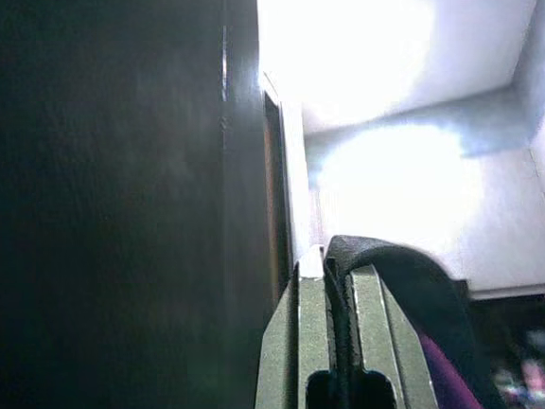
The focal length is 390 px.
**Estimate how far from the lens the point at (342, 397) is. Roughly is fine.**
7 centimeters

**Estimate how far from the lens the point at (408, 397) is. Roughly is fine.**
6 centimeters

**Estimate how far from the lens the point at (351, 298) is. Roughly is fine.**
8 centimeters

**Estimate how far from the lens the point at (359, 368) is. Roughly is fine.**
7 centimeters

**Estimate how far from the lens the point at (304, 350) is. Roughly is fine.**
7 centimeters

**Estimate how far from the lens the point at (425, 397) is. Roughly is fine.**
6 centimeters

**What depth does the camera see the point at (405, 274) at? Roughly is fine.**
11 centimeters

